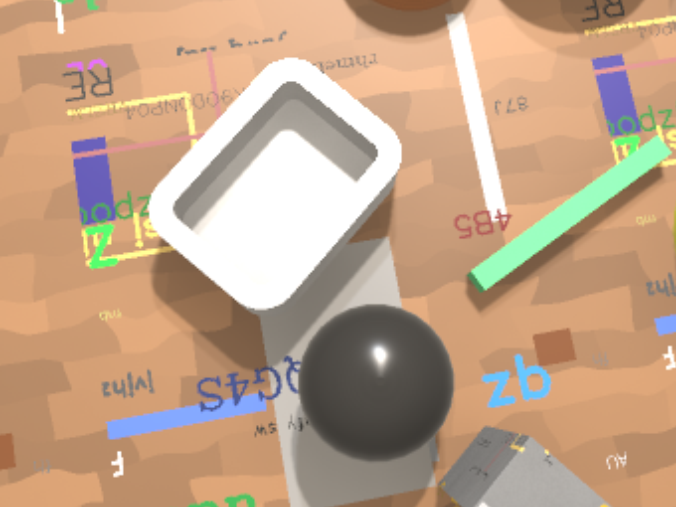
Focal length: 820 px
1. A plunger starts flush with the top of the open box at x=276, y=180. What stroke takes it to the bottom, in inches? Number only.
0.8
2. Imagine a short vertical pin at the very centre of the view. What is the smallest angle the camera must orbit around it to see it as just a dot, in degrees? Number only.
9
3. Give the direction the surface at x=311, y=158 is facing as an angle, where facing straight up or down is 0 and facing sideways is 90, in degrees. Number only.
0
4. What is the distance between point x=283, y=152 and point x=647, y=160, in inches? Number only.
5.9
